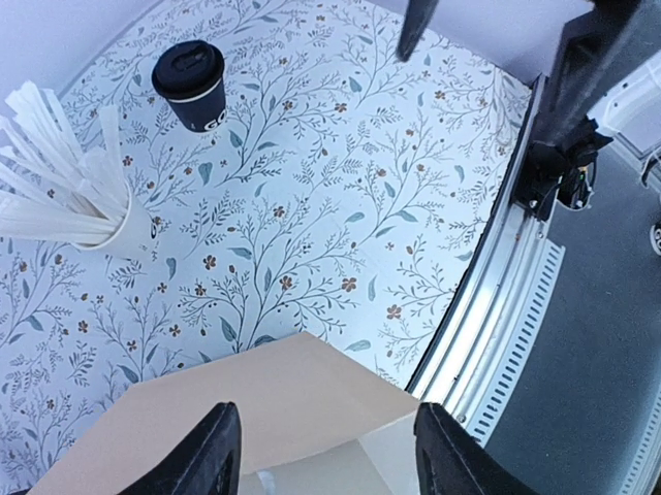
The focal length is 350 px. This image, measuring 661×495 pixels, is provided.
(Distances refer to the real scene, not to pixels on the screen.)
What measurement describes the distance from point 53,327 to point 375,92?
57.1cm

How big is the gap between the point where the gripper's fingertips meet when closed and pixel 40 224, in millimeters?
283

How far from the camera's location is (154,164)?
1.432ft

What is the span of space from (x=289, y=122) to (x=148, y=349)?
35.0 cm

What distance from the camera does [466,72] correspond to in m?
0.519

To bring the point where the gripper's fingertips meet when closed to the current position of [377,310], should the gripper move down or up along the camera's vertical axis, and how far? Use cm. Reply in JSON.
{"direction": "down", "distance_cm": 2.9}

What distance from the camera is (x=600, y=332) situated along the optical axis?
413 millimetres

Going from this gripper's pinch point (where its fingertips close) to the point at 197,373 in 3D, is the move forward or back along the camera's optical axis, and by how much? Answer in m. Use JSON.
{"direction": "forward", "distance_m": 0.233}

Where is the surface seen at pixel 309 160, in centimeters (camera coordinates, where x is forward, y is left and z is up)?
(45.1, 2.4, 10.7)

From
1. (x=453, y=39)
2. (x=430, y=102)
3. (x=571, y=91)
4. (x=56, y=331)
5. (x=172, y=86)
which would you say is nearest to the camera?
(x=571, y=91)

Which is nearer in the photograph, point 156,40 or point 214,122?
point 214,122

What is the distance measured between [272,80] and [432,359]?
0.444 meters

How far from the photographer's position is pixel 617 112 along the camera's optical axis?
0.295m

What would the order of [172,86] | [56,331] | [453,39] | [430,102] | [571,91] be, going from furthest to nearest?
1. [453,39]
2. [430,102]
3. [56,331]
4. [172,86]
5. [571,91]

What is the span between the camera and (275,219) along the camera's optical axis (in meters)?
0.427

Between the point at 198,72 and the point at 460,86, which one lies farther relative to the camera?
the point at 460,86

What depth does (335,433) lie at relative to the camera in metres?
0.139

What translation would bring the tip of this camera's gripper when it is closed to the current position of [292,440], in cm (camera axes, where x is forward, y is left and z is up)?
(4.8, 1.6, -3.8)

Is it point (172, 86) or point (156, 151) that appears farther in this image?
point (156, 151)

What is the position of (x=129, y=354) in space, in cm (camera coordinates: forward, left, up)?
(37.0, 24.2, -13.7)

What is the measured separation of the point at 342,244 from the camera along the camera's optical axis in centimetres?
42.4

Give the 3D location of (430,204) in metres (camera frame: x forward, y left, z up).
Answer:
(0.447, -0.134, 0.050)

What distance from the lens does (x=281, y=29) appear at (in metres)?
0.517

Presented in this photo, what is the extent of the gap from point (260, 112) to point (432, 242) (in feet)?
0.962

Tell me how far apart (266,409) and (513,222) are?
0.416 metres

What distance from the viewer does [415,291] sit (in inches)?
16.33

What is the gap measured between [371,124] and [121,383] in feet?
1.566
